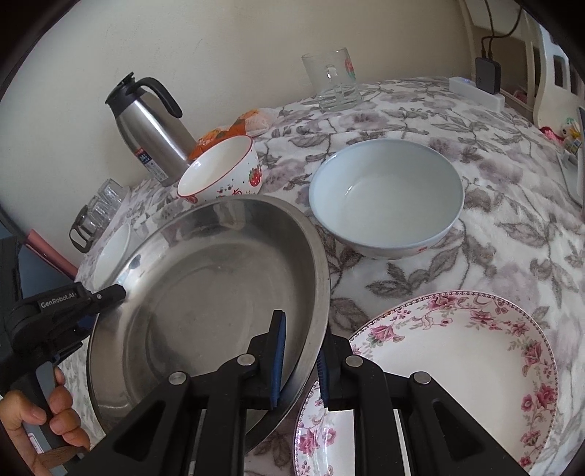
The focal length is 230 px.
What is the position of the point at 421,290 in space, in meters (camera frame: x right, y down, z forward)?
(0.093, 0.024, 0.149)

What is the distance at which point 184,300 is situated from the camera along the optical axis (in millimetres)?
186

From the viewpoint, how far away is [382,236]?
167mm

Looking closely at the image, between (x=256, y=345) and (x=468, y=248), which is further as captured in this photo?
(x=468, y=248)

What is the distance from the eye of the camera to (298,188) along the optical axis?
10.03 inches

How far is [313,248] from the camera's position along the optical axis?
0.130 m

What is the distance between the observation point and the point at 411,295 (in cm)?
15.1

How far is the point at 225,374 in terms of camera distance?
6.9 centimetres

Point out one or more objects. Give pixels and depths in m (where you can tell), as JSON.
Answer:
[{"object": "pale blue bowl", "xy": [385, 195], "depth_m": 0.177}, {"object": "power strip", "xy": [475, 93]}, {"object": "glass mug", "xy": [335, 78]}, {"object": "rose-patterned plate", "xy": [449, 373], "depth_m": 0.108}, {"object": "strawberry bowl", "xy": [223, 171]}, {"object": "steel thermos jug", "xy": [150, 124], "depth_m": 0.321}]

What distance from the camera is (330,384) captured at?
71mm

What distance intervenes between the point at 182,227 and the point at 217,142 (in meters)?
0.248

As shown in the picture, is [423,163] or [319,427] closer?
[319,427]

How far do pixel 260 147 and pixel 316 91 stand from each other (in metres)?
0.155

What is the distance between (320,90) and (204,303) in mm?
380

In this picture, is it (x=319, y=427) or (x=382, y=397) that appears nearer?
(x=382, y=397)

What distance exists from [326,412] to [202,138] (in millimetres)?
487

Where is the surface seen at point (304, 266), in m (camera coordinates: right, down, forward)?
(0.005, 0.005, 0.144)

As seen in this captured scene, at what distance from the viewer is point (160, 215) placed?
1.158ft
